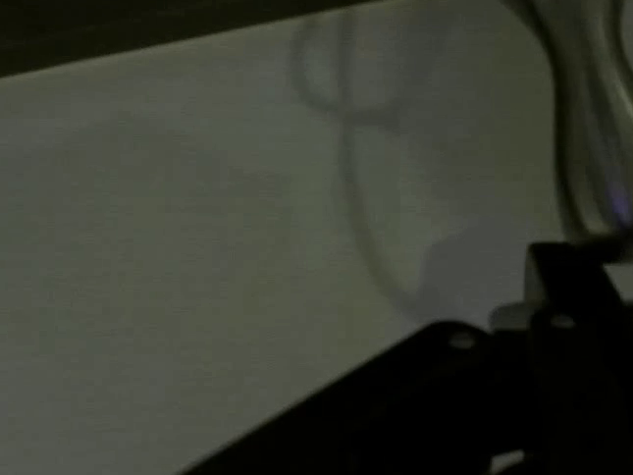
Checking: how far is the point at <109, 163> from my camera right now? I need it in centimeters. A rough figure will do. 33
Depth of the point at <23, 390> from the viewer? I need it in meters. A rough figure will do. 0.33
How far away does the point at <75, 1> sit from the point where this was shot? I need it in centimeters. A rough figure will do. 33
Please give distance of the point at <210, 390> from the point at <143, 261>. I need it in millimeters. 61
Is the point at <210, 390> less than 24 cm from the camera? No
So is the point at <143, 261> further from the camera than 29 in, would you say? No
